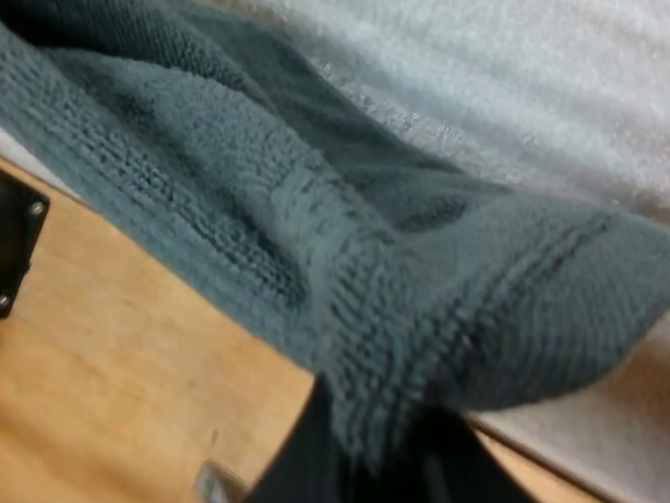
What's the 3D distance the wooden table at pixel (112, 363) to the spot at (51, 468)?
About 9.1 cm

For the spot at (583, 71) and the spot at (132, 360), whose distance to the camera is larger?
The spot at (132, 360)

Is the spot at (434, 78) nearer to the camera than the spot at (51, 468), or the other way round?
The spot at (434, 78)

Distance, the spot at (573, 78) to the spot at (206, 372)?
About 27.6 cm

